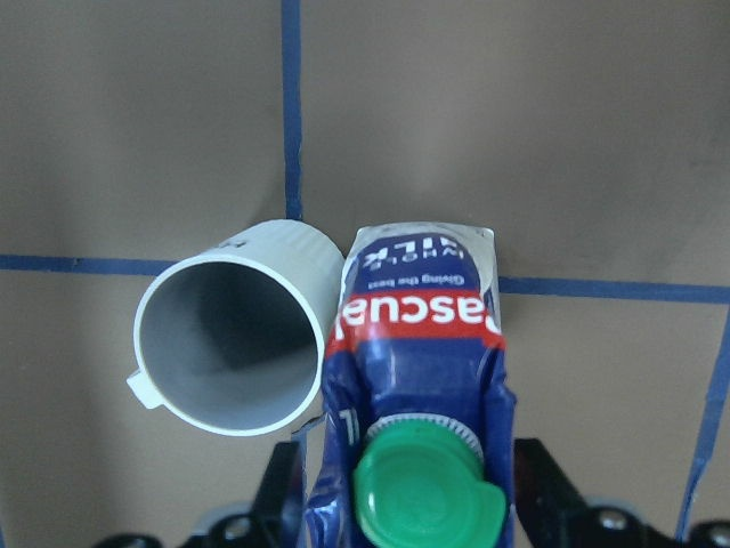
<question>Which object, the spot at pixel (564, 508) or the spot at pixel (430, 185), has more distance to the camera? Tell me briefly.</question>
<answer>I think the spot at pixel (430, 185).</answer>
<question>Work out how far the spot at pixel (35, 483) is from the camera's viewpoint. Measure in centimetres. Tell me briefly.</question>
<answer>38.0 cm from the camera.</answer>
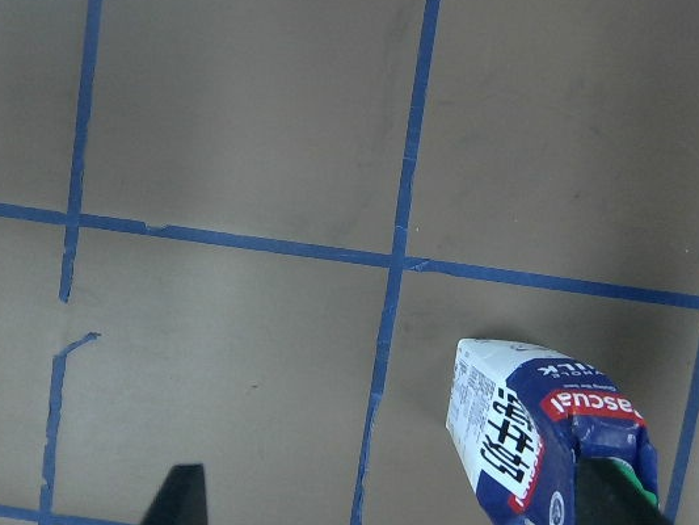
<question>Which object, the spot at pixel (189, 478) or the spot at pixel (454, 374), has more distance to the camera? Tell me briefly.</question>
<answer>I think the spot at pixel (454, 374).</answer>
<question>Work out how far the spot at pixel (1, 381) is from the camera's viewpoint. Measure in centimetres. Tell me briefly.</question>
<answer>46.8 cm from the camera.</answer>
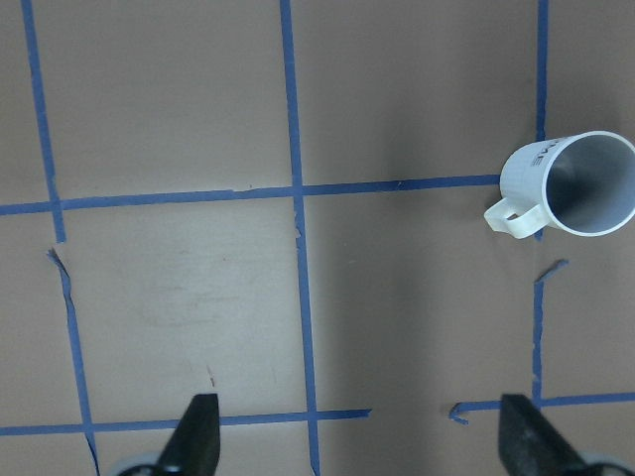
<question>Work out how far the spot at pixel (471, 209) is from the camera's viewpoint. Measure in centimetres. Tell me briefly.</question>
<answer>45.6 cm from the camera.</answer>
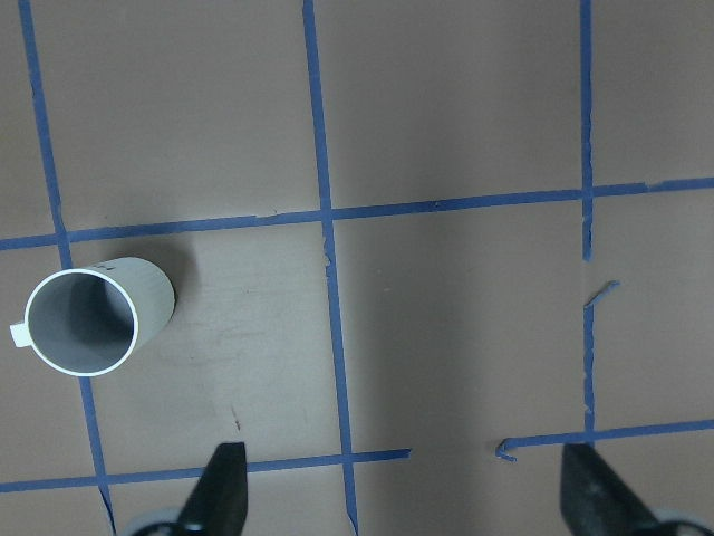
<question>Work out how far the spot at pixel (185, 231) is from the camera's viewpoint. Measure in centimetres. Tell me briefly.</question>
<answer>46.6 cm from the camera.</answer>
